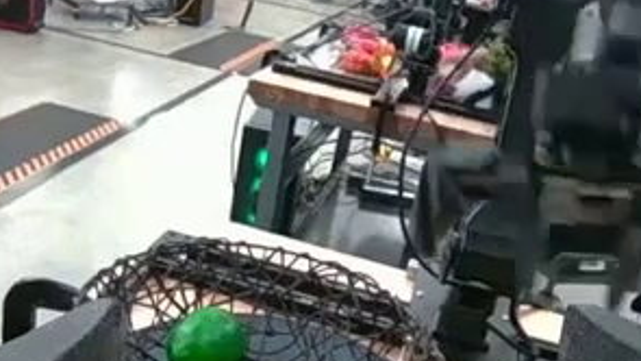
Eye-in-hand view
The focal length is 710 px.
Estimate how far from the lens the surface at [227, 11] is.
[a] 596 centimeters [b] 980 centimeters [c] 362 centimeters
a
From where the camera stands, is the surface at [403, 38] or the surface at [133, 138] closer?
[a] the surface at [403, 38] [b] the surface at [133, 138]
a
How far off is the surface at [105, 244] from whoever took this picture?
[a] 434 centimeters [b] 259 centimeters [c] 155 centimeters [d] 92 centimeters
b
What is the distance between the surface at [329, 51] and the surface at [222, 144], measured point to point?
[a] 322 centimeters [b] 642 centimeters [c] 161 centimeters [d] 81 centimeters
c
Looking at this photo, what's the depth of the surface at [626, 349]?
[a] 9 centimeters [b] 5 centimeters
a
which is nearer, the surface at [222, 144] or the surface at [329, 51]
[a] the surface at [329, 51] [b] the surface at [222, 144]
a
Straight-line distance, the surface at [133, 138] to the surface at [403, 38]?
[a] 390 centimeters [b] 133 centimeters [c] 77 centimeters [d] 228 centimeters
d
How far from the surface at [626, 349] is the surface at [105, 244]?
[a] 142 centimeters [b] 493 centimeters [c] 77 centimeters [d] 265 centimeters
d
